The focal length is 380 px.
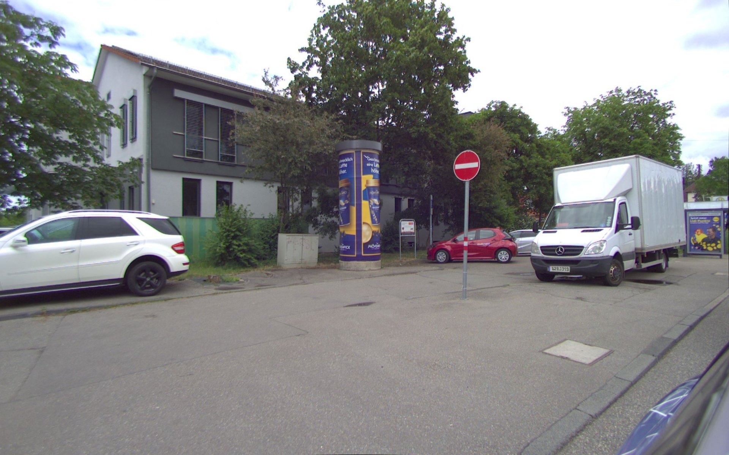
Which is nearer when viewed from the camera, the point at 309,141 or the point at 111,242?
the point at 111,242

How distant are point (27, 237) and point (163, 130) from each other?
380 inches

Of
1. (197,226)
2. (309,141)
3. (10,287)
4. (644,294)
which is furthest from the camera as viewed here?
(197,226)

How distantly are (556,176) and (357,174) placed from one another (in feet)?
20.9

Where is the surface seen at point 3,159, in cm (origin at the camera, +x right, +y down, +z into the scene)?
(-937, -162, 992)

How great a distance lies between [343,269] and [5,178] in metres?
9.17

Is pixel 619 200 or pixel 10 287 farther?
pixel 619 200

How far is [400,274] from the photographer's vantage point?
11.5m

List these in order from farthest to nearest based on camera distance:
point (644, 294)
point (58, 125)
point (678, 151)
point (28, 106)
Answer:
point (678, 151)
point (58, 125)
point (28, 106)
point (644, 294)

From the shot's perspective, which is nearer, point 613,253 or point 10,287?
point 10,287

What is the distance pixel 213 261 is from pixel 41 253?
19.8ft

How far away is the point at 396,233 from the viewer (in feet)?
69.3

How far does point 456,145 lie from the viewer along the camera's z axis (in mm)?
19045

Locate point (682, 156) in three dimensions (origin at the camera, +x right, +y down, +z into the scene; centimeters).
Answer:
(3740, -739, 4367)

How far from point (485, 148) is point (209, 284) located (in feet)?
49.3

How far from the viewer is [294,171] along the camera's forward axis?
11.9 m

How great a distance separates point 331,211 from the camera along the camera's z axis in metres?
17.6

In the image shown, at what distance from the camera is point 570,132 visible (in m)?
46.1

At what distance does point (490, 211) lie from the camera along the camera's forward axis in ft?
73.2

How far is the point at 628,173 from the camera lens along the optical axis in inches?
407

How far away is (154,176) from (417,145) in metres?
12.0

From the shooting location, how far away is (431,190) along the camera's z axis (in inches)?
826

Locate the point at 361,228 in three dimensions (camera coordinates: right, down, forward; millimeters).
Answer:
(62, 164, 12396)
